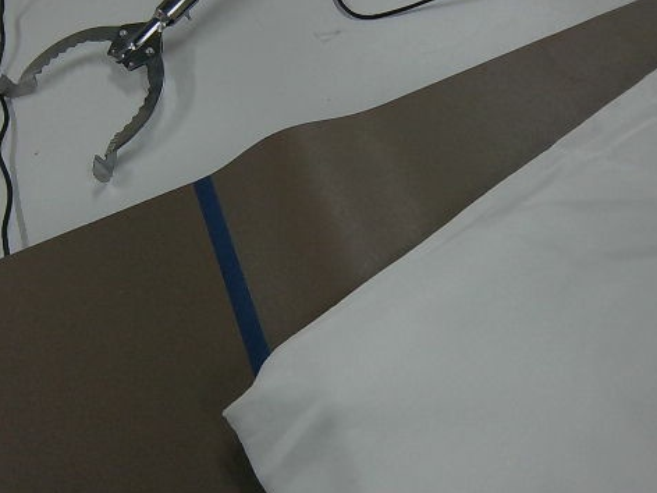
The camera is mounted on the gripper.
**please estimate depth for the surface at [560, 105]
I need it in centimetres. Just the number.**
33.1

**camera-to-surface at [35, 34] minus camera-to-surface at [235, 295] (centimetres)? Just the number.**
28.4

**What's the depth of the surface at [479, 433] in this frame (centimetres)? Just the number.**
24.9

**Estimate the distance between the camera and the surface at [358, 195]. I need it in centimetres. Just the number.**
32.7

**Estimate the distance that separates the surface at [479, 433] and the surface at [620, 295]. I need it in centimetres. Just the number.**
8.8

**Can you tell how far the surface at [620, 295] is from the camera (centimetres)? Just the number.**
27.5

